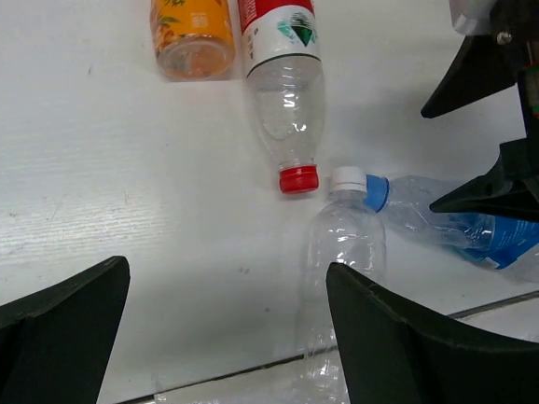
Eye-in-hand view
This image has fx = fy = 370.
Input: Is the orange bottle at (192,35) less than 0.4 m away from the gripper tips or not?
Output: Yes
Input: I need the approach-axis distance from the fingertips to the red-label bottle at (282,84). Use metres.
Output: 0.181 m
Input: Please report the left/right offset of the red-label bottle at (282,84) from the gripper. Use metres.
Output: Right 0.036 m
